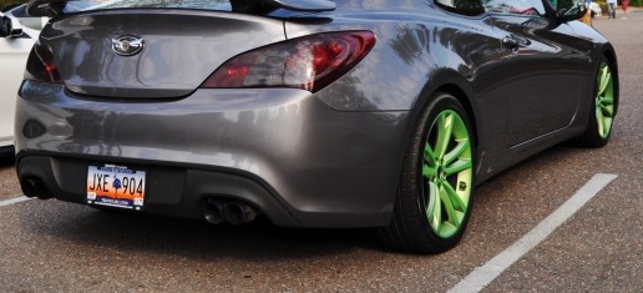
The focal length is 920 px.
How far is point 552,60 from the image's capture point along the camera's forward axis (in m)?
5.33

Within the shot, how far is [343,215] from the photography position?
3610 millimetres

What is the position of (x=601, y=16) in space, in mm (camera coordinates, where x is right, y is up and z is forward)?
(13634, 6325, 45313)

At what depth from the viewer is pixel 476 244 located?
422 centimetres

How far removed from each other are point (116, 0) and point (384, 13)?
1193 mm

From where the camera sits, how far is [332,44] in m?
3.52

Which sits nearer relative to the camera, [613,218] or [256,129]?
[256,129]

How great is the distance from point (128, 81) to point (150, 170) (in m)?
0.37

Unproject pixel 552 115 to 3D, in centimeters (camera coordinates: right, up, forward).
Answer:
(134, 18, 539)

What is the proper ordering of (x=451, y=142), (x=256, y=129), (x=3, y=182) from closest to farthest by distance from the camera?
(x=256, y=129), (x=451, y=142), (x=3, y=182)

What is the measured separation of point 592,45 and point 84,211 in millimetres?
3430

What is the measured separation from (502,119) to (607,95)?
2.32m

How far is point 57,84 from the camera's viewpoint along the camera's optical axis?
12.9ft

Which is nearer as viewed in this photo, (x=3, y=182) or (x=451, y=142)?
(x=451, y=142)

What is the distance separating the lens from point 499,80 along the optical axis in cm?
454

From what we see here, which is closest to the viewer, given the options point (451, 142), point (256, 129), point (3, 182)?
point (256, 129)

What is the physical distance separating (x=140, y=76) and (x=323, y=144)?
79 cm

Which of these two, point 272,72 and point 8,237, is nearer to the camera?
point 272,72

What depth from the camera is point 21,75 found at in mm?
6324

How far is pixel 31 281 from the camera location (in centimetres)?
379

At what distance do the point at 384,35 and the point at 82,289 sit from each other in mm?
1573

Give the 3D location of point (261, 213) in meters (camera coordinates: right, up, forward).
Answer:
(-0.23, -0.26, 3.52)

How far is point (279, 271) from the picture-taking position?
3874mm
